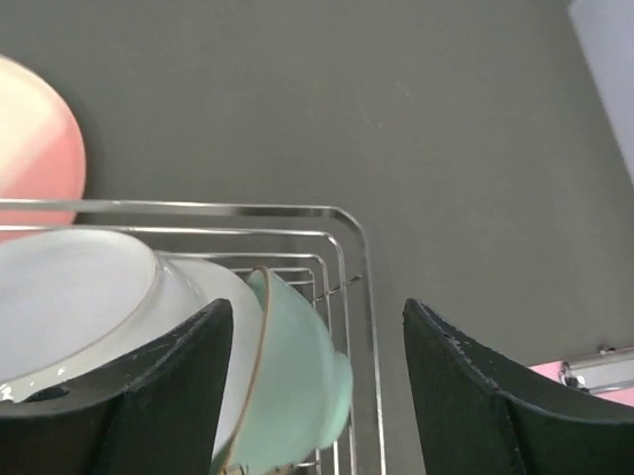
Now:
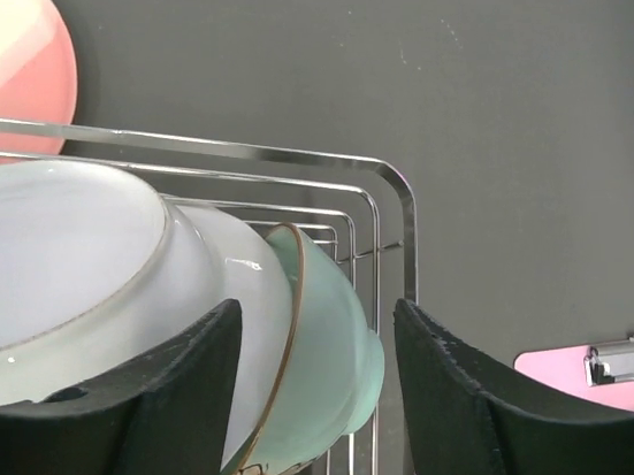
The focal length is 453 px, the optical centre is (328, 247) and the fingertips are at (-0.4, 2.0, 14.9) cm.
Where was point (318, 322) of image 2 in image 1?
[285, 346]
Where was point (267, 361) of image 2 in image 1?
[240, 378]
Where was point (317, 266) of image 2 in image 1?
[282, 298]
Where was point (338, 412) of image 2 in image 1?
[311, 420]
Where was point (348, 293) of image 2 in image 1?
[314, 322]
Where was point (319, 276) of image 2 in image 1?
[285, 307]
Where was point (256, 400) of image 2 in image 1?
[229, 409]
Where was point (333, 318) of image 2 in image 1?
[300, 342]
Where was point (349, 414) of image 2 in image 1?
[321, 424]
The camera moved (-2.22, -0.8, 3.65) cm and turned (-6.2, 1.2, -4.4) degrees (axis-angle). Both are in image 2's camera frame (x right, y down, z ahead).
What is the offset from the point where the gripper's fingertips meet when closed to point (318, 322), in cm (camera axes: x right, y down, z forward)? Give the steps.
In image 1: (285, 346)
Lens distortion: small
Without the rotation = (285, 346) rotated by (6.2, -1.2, 4.4) degrees = (271, 292)
Shift in x = 271 - 318 = -47 px
Pixels from centre = 271 - 328 = -57 px
Depth = (focal length * move right - pixels from centre * move ahead) / shift = (453 * (-2.22) - (-57) * 3.65) / (-47) = (-1005.66 - (-208.05)) / (-47) = -797.61 / (-47) = 17.0 cm
Right of the camera = (x - centre x) * depth / focal length = (318 - 328) * 17.0 / 453 = -0.4 cm
Down from the camera = (y - centre y) * depth / focal length = (322 - 247) * 17.0 / 453 = 2.8 cm
From the fingertips = (right, down, depth) - fingertips = (-0.4, 2.8, 17.0) - (-0.4, 2.0, 14.9) = (0.0, 0.8, 2.1) cm
Would the fingertips close on that exact spot? no
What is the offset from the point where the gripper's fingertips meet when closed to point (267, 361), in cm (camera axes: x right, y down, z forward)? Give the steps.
In image 1: (240, 378)
Lens distortion: small
Without the rotation = (240, 378) rotated by (6.2, -1.2, 4.4) degrees = (225, 320)
Shift in x = 225 - 267 = -42 px
Pixels from centre = 225 - 328 = -103 px
Depth = (focal length * move right - pixels from centre * move ahead) / shift = (453 * (-2.22) - (-103) * 3.65) / (-42) = (-1005.66 - (-375.95)) / (-42) = -629.71 / (-42) = 15.0 cm
Right of the camera = (x - centre x) * depth / focal length = (267 - 328) * 15.0 / 453 = -2.0 cm
Down from the camera = (y - centre y) * depth / focal length = (361 - 247) * 15.0 / 453 = 3.8 cm
From the fingertips = (right, down, depth) - fingertips = (-2.0, 3.8, 15.0) - (-0.4, 2.0, 14.9) = (-1.6, 1.8, 0.1) cm
Would the fingertips close on that exact spot? maybe
